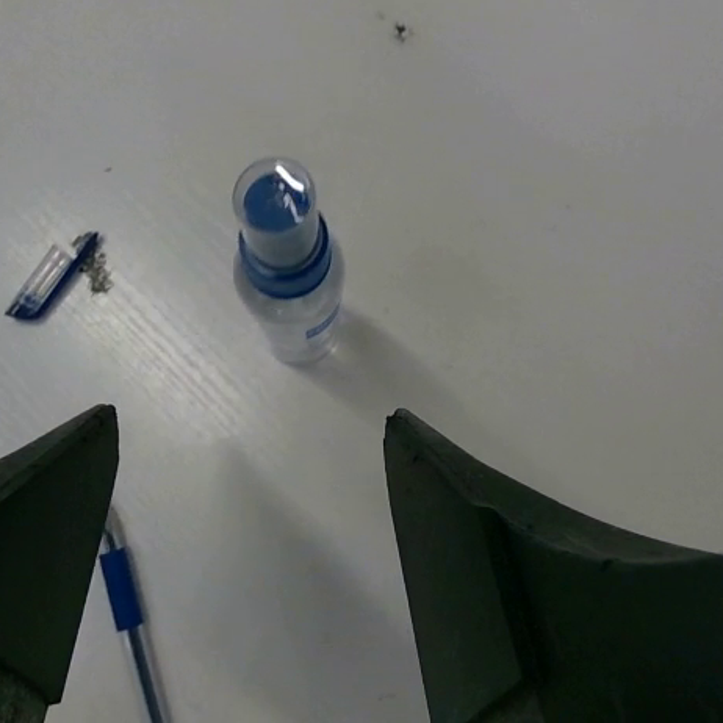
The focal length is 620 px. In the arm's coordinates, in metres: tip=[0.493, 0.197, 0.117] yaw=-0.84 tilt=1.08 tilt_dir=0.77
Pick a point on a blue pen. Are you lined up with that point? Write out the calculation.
Blue pen: at (118, 570)
Where the gripper would land if it went straight down: (275, 442)
Offset right in the image: about -0.059 m
Offset up in the image: about -0.048 m
Image right, in the arm's axes = (cos(yaw), sin(yaw)) = (cos(-0.84), sin(-0.84)) = (0.667, -0.745)
Image up, in the arm's axes = (-sin(yaw), cos(yaw)) = (0.745, 0.667)
Move = offset right * image right + offset up * image up = -0.059 * (0.667, -0.745) + (-0.048) * (0.745, 0.667) = (-0.075, 0.012) m
Target = tip + move = (0.493, 0.197) + (-0.075, 0.012) = (0.418, 0.209) m
Distance to move = sqrt((-0.075)^2 + 0.012^2) = 0.076 m
Lined up (within 0.02 m)? 0.076 >= 0.02, so no
